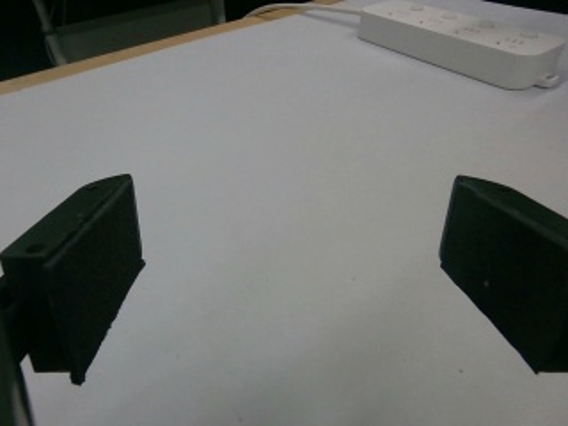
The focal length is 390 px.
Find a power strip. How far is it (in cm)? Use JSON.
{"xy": [501, 54], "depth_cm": 33.3}
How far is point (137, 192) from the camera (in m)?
0.258
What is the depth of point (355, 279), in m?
0.193
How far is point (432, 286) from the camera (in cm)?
18.8
